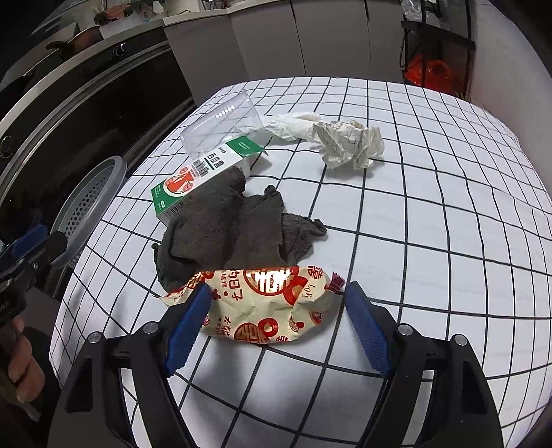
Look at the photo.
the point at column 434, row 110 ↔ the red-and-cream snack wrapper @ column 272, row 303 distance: 386 mm.
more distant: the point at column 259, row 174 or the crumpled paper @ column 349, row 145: The point at column 259, row 174.
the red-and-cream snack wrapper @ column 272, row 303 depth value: 107 mm.
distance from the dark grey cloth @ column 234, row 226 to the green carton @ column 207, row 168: 82 mm.
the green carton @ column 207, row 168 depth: 194 mm.
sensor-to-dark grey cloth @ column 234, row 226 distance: 152 mm.
